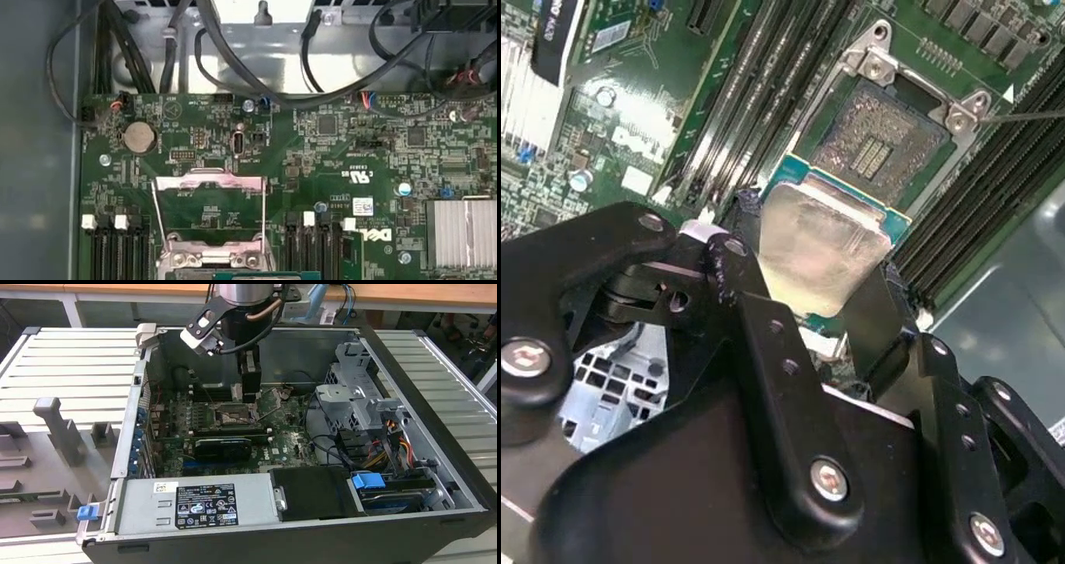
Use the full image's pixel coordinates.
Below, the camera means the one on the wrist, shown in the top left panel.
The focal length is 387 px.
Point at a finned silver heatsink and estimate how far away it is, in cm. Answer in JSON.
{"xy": [467, 235], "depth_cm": 23.6}
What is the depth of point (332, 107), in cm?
25.4
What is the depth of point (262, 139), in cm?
25.2
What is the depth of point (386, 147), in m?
0.251
